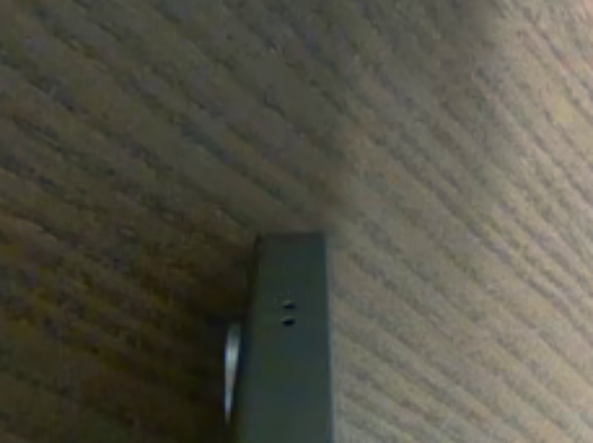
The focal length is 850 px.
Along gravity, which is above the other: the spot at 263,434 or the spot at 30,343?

It's the spot at 263,434.

